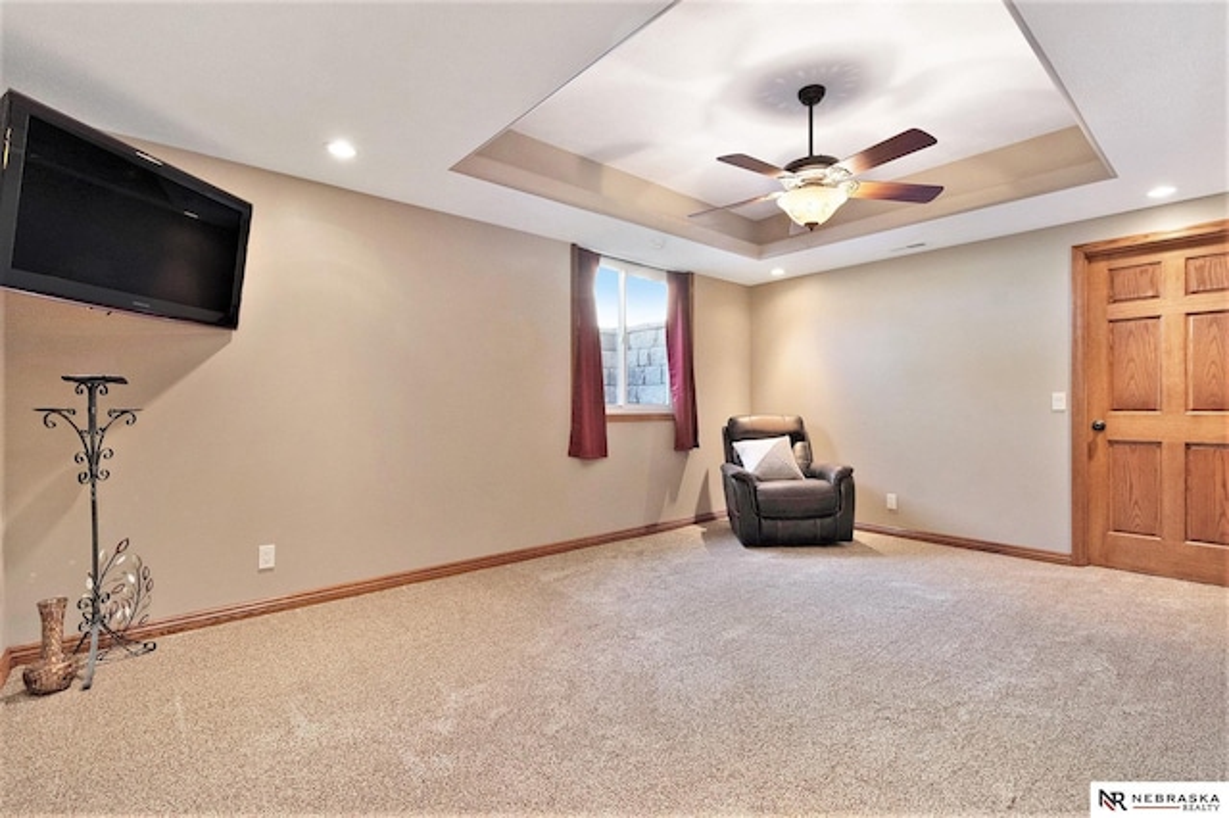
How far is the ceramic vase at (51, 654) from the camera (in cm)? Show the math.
Endpoints: (39, 601), (52, 694)
Actual span ≈ 35.3 cm
Span in pixels = √((52 - 39)² + (694 - 601)²) = 94 px
Focal length ≈ 590 px
Depth = focal length × actual span / span in pixels = 590 × 35.3 / 94 = 221.6 cm
